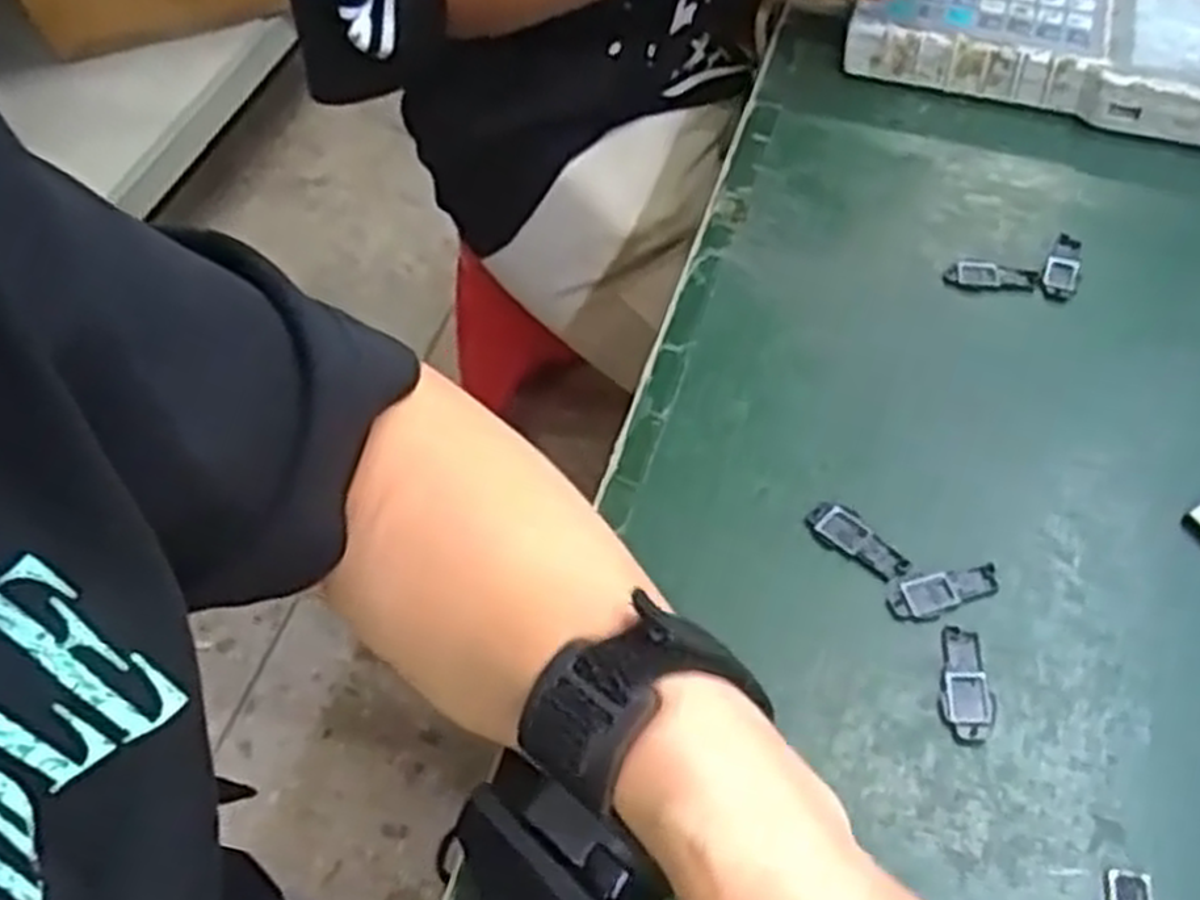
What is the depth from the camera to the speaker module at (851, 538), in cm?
37.3
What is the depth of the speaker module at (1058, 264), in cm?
46.2
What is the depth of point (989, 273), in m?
0.455
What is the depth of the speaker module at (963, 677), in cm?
34.3
